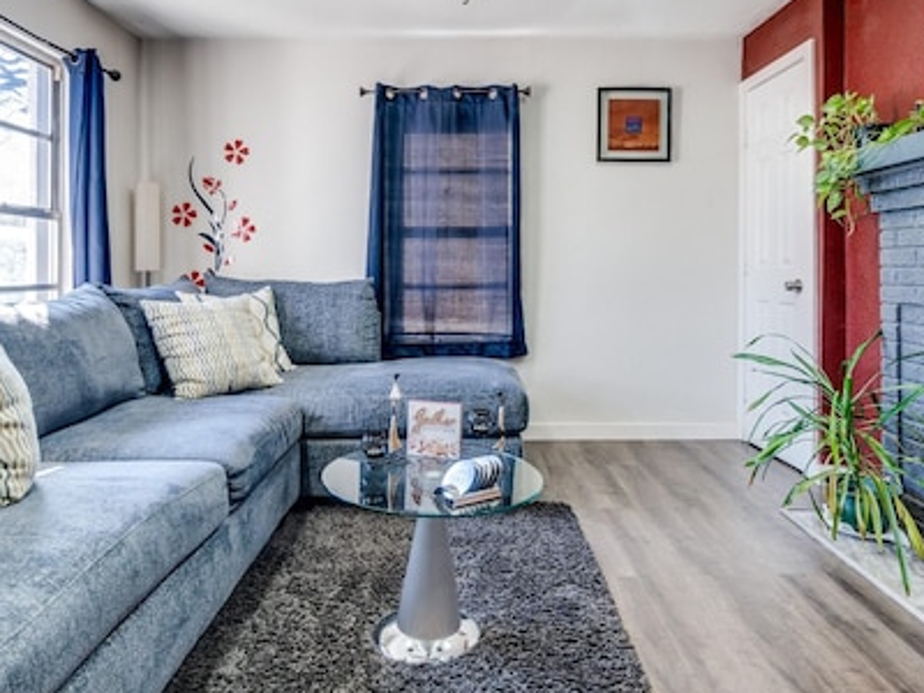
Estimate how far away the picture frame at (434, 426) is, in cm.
201.2
